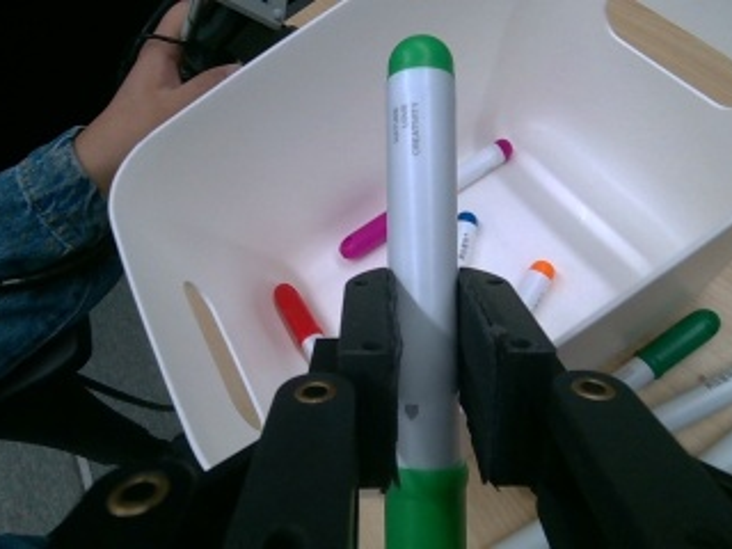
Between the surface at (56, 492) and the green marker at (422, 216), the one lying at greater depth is the surface at (56, 492).
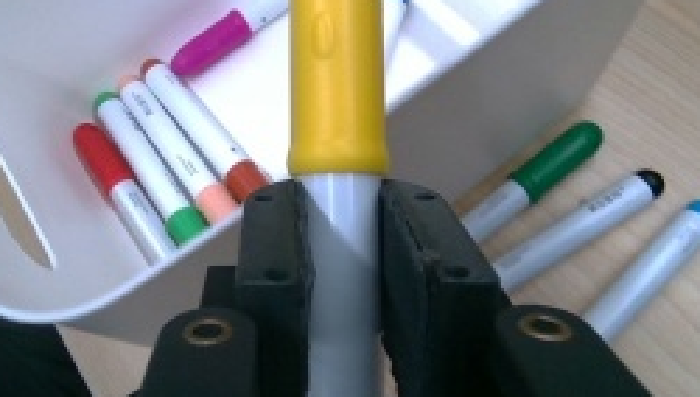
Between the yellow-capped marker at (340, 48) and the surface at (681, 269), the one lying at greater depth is the surface at (681, 269).
